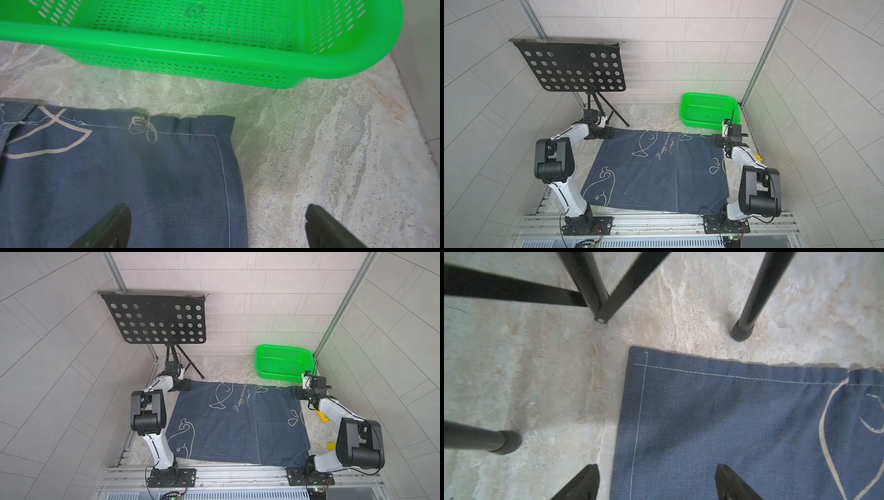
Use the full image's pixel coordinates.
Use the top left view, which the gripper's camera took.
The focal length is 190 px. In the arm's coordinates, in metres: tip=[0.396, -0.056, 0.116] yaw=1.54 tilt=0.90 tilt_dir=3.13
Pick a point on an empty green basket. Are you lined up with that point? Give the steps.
Empty green basket: at (190, 49)
Where the gripper would land if lowered straight down: (221, 203)
Gap right in the image ≈ -0.023 m
Gap up in the image ≈ 0.095 m
Image right, in the arm's axes = (cos(yaw), sin(yaw)) = (cos(1.54), sin(1.54)) = (0.031, 1.000)
Image up, in the arm's axes = (-sin(yaw), cos(yaw)) = (-1.000, 0.031)
Move = gap right × image right + gap up × image up = -0.023 × (0.031, 1.000) + 0.095 × (-1.000, 0.031) = (-0.096, -0.020) m
New position = tip + move = (0.396, -0.056) + (-0.096, -0.020) = (0.300, -0.076) m
Length of the move = √((-0.096)² + (-0.020)²) = 0.098 m
Lined up (within 0.02 m)? 0.098 ≥ 0.02, so no
